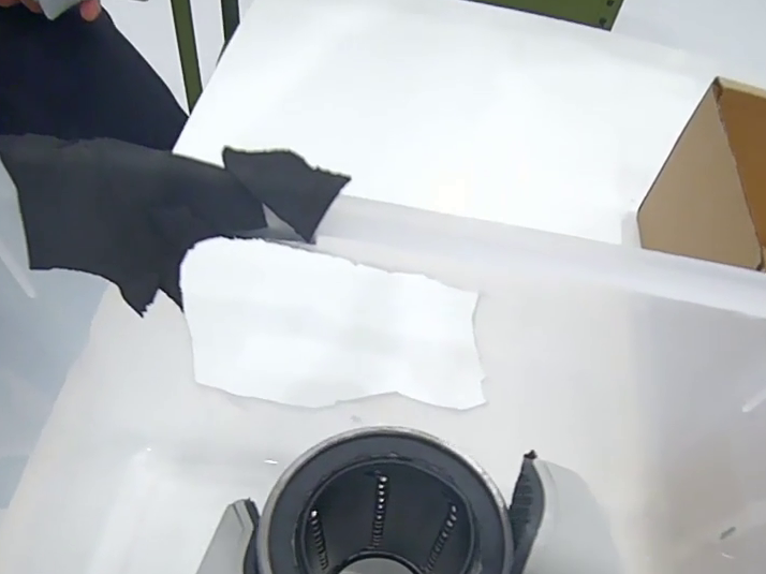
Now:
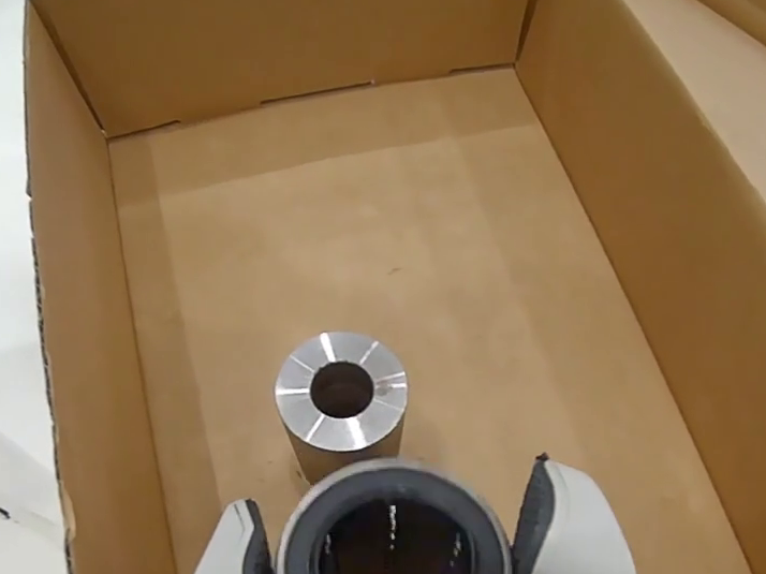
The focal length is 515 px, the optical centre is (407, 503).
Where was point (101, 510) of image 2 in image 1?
out of view
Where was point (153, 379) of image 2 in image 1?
hidden
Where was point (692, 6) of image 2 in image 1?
out of view
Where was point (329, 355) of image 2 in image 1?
out of view
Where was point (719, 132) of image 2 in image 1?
out of view
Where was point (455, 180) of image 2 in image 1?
out of view
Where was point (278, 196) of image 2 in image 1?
out of view
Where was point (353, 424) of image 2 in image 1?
out of view
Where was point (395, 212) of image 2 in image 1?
out of view
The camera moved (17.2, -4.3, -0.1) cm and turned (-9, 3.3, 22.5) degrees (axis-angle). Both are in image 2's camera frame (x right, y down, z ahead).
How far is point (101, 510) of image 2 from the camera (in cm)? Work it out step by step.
Same point in image 1: out of view, so can't triangulate
Depth by eye ≈ 13.4 cm
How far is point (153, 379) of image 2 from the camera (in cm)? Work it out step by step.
Same point in image 1: hidden, so can't triangulate
Depth by eye ≈ 19.6 cm
